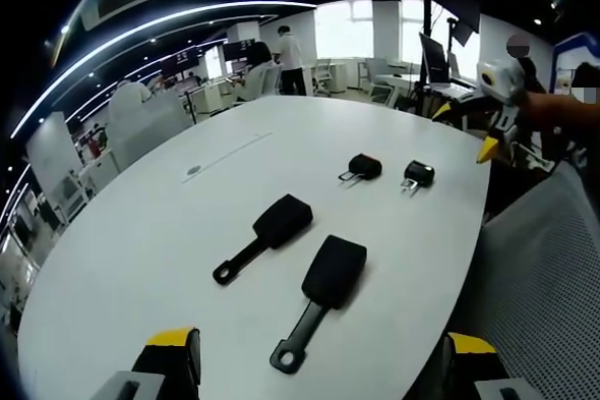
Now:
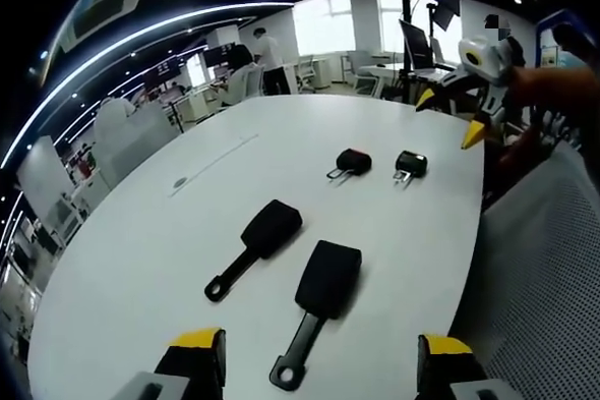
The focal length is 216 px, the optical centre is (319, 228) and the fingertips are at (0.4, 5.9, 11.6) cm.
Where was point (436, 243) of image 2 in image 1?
[438, 248]
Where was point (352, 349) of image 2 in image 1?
[352, 339]
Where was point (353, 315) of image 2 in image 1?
[355, 306]
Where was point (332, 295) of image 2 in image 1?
[337, 286]
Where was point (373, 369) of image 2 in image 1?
[371, 360]
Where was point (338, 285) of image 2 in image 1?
[343, 278]
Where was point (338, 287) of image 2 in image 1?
[342, 280]
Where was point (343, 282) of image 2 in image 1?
[348, 275]
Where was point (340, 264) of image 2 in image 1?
[346, 258]
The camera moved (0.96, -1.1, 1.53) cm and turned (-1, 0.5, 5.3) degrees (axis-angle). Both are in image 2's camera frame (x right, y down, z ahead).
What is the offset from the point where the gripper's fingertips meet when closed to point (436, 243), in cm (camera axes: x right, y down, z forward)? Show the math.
In image 1: (438, 248)
Lens distortion: significant, but it mostly cancels in the depth
Without the rotation = (438, 248) rotated by (1, -0.5, -5.3) degrees = (437, 233)
Shift in y = 233 - 243 = -10 px
Pixels from centre = 233 - 228 = 5 px
Depth = (focal length · move down - pixels from centre · move ahead) / shift = (216 · (-1.1) - 5 · 1.53) / (-10) = (-237.6 - 7.65) / (-10) = -245.25 / (-10) = 24.5 cm
Right of the camera ≈ 14.9 cm
Down from the camera ≈ 1.9 cm
Offset = (right, down, depth) - fingertips = (14.9, 1.9, 24.5) - (0.4, 5.9, 11.6) = (14.5, -4.0, 12.9) cm
Between the fingers? no
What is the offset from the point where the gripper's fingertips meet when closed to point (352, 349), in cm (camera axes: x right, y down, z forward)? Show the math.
In image 1: (352, 339)
Lens distortion: too large to triangulate
Depth ≈ 18.1 cm
Right of the camera ≈ 3.1 cm
Down from the camera ≈ 11.5 cm
Offset = (right, down, depth) - fingertips = (3.1, 11.5, 18.1) - (0.4, 5.9, 11.6) = (2.7, 5.6, 6.5) cm
Between the fingers? no
